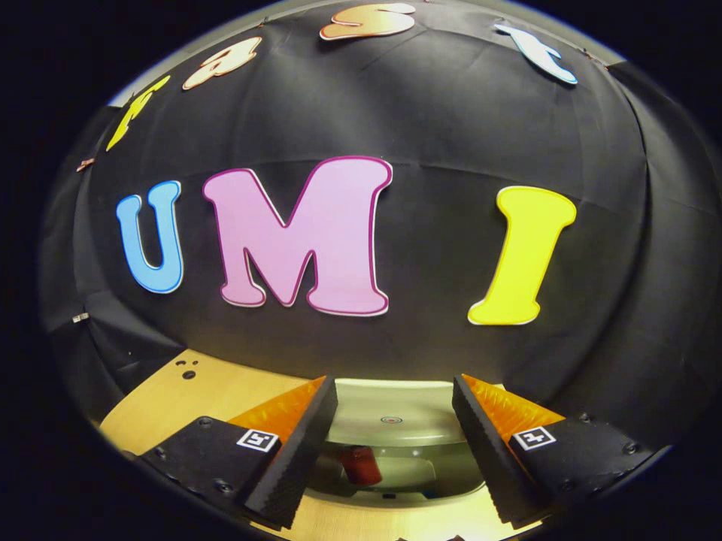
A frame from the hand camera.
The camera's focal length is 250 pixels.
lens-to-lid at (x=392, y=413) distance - 5.3 inches.
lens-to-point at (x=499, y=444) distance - 2.2 inches.
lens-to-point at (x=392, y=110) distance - 11.4 inches.
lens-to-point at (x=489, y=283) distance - 14.8 inches.
